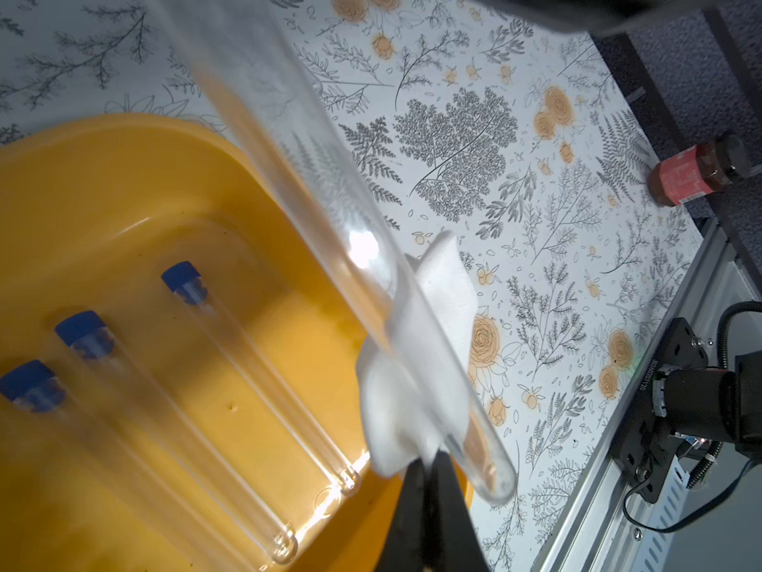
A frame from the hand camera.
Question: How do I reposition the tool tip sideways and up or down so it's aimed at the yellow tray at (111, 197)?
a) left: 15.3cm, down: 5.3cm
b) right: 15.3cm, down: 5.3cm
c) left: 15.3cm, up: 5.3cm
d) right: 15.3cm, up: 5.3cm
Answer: c

